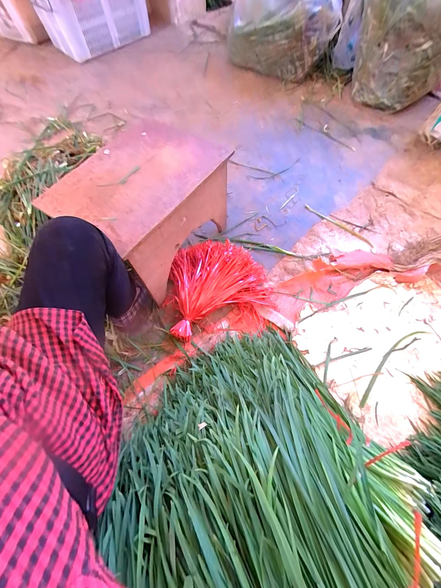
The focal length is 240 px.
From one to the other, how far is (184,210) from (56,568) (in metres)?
0.641

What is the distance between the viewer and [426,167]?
44.33 inches

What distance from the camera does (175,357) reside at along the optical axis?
28.96 inches

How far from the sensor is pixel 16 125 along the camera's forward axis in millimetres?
1379

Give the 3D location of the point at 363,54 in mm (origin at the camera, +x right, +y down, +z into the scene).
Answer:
(751, -1255, 1248)

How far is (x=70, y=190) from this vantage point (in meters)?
0.644

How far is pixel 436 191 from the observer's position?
1.038m

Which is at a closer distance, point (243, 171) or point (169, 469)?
point (169, 469)

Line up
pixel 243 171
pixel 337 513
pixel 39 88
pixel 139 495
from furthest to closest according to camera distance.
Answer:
pixel 39 88 > pixel 243 171 > pixel 139 495 > pixel 337 513

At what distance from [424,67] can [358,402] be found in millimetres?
1646

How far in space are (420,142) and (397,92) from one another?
0.989ft

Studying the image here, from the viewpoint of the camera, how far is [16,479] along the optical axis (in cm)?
16.6

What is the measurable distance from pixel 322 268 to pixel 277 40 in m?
1.427

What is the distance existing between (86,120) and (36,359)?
160.4 centimetres

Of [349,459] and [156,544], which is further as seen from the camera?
[349,459]

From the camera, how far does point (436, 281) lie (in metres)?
0.837

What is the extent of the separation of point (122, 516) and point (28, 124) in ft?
6.238

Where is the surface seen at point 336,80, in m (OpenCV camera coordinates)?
(0.704, -1.291, 1.439)

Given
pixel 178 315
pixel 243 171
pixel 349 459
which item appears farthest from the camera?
pixel 243 171

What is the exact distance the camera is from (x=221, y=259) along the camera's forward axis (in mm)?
833

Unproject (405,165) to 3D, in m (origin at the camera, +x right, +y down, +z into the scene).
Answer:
(0.890, -0.617, 1.144)

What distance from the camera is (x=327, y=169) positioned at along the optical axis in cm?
112.9

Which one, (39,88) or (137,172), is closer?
(137,172)
